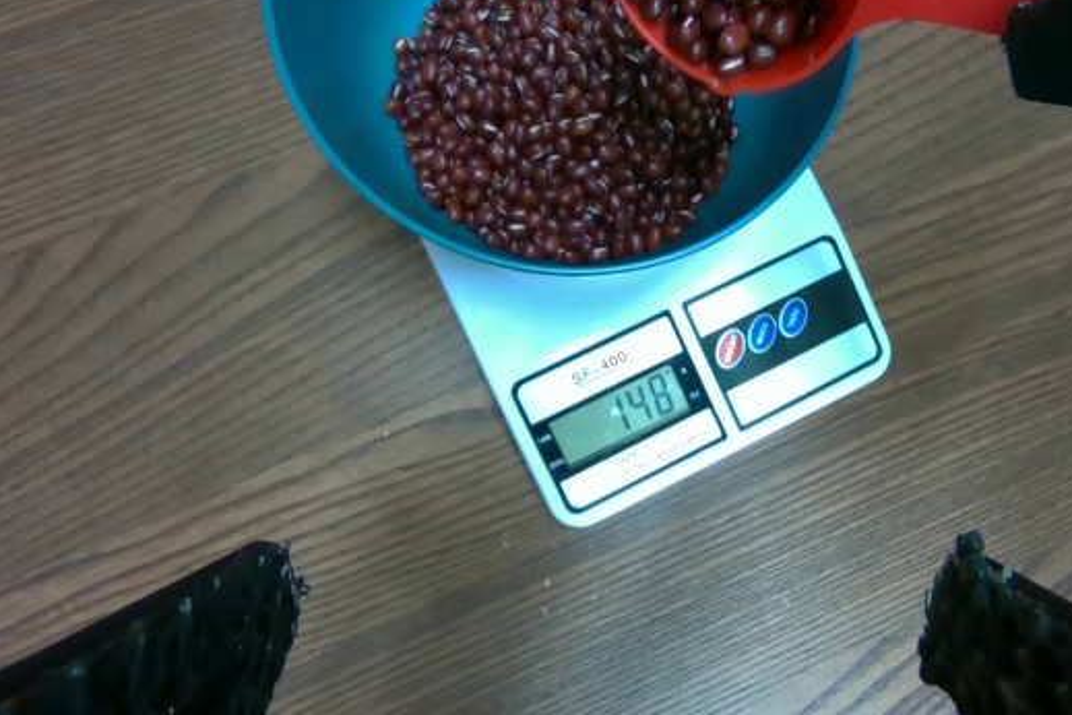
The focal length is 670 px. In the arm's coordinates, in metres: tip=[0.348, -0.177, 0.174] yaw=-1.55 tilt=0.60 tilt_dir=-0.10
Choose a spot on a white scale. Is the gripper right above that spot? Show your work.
White scale: at (787, 387)
Where the gripper would land: (583, 491)
Gap right in the image ≈ 0.081 m
Gap up in the image ≈ 0.041 m
Image right, in the arm's axes = (cos(yaw), sin(yaw)) = (cos(-1.55), sin(-1.55)) = (0.021, -1.000)
Image up, in the arm's axes = (-sin(yaw), cos(yaw)) = (1.000, 0.021)
Move = gap right · image right + gap up · image up = 0.081 · (0.021, -1.000) + 0.041 · (1.000, 0.021) = (0.043, -0.080) m
Target = tip + move = (0.348, -0.177) + (0.043, -0.080) = (0.391, -0.257) m
Length of the move = √(0.043² + (-0.080)²) = 0.091 m
Lined up (within 0.02 m)? 0.091 ≥ 0.02, so no
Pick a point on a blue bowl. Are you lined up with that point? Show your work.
Blue bowl: at (335, 116)
Where the gripper would land: (583, 491)
Gap right in the image ≈ -0.077 m
Gap up in the image ≈ 0.112 m
Image right, in the arm's axes = (cos(yaw), sin(yaw)) = (cos(-1.55), sin(-1.55)) = (0.021, -1.000)
Image up, in the arm's axes = (-sin(yaw), cos(yaw)) = (1.000, 0.021)
Move = gap right · image right + gap up · image up = -0.077 · (0.021, -1.000) + 0.112 · (1.000, 0.021) = (0.110, 0.079) m
Target = tip + move = (0.348, -0.177) + (0.110, 0.079) = (0.458, -0.098) m
Length of the move = √(0.110² + 0.079²) = 0.135 m
Lined up (within 0.02 m)? 0.135 ≥ 0.02, so no
